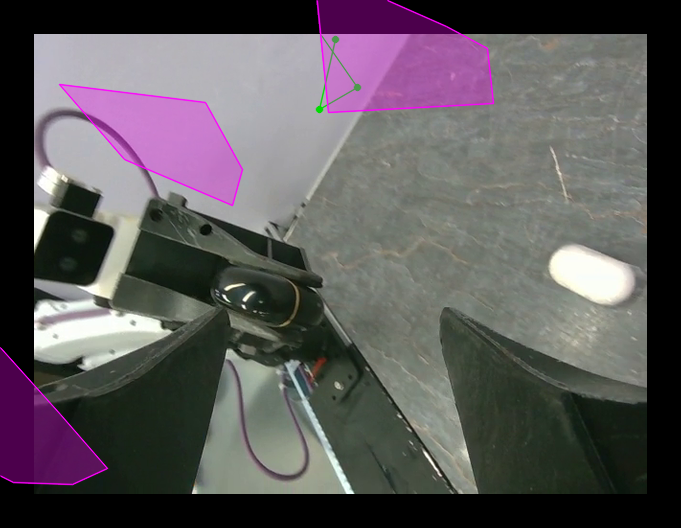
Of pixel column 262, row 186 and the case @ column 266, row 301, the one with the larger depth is pixel column 262, row 186.
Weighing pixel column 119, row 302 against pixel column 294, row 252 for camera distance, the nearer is pixel column 119, row 302.
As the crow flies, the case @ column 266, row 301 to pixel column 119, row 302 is 11 centimeters.
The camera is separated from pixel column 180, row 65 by 56 centimeters.
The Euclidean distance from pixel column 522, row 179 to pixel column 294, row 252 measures 29 centimeters.
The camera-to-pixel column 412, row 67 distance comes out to 59 centimeters.
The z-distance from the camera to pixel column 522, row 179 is 41 centimeters.
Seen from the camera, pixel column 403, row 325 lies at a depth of 47 centimeters.
